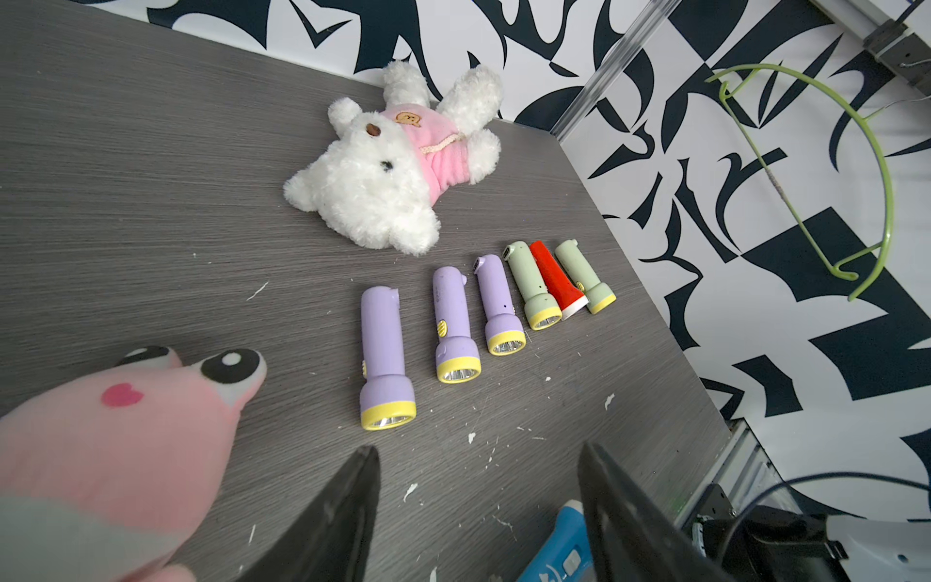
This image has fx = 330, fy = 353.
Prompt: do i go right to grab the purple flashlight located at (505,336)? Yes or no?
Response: Yes.

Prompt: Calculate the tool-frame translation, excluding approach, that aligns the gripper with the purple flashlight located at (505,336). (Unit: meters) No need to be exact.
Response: The sideways and vertical offset from the gripper's axis to the purple flashlight located at (505,336) is 0.04 meters to the right and 0.13 meters down.

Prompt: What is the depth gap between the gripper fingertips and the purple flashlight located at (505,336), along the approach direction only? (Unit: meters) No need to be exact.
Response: Moving straight along its axis, the tool tip reaches the level of the purple flashlight located at (505,336) after 0.24 meters.

